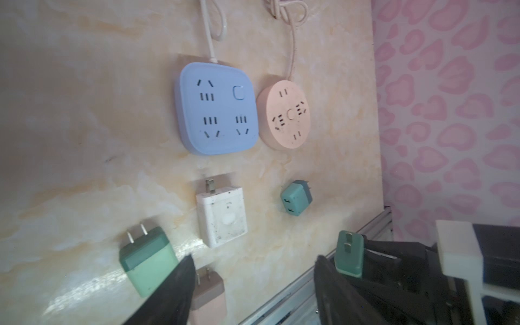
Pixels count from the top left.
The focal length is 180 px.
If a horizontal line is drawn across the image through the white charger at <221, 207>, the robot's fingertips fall below it.
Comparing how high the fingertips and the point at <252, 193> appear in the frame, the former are lower.
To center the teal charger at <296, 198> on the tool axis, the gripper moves 7.5 centimeters right and 9.5 centimeters down.
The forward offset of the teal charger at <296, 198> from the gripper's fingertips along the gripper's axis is 18.0 centimeters.
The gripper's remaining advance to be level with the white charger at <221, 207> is 10.7 centimeters.
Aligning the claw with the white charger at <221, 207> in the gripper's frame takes 3.5 centimeters left and 5.1 centimeters down.
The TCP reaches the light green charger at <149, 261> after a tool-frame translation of 9.7 centimeters left, 6.8 centimeters down and 5.5 centimeters forward.
